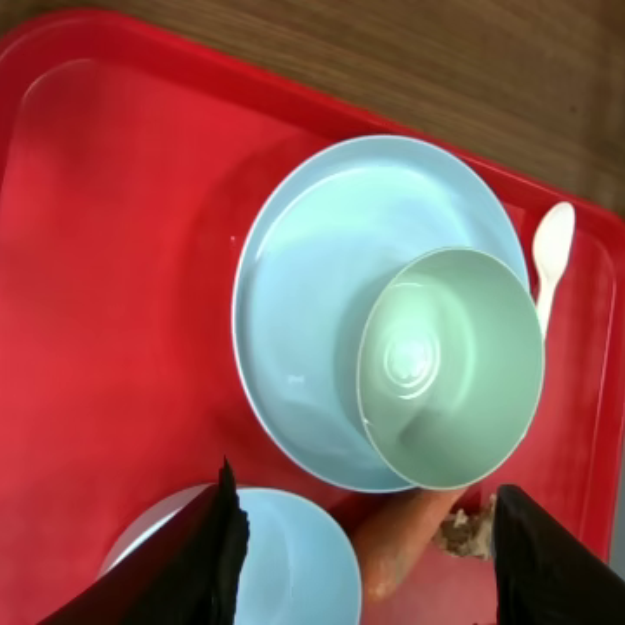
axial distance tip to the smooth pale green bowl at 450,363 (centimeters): 21.7
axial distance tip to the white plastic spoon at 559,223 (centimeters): 28.3
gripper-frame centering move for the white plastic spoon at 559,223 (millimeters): 123 to the right and 35 down
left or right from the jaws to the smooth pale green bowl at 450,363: right
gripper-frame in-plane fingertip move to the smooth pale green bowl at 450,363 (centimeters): 4.8 to the right and 10.1 down
